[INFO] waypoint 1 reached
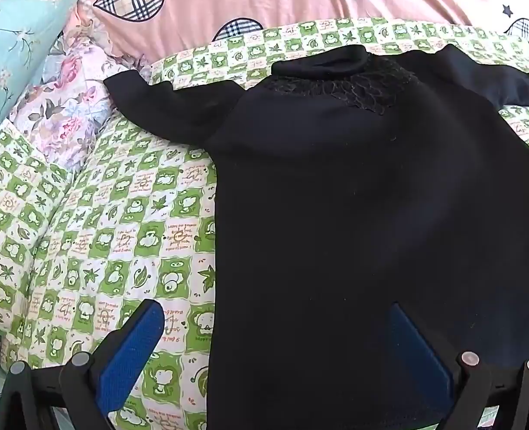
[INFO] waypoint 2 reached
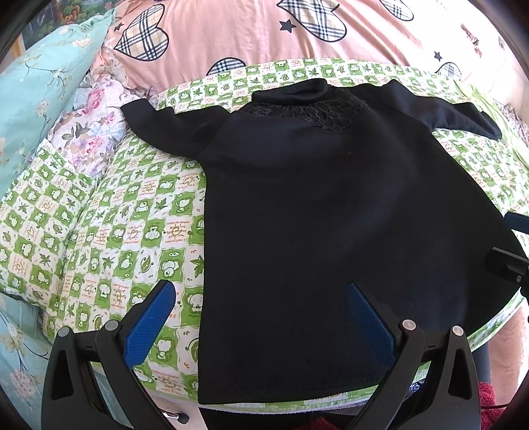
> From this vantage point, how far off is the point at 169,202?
11.2 inches
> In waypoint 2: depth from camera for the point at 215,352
6.0 inches
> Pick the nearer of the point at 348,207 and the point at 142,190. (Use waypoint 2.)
the point at 348,207
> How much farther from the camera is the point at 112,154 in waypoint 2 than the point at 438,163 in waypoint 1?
7.5 inches
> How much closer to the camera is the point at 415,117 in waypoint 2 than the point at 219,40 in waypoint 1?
9.0 inches
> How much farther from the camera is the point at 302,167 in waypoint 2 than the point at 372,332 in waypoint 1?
3.7 inches
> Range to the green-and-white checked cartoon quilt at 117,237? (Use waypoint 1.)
11.6 inches
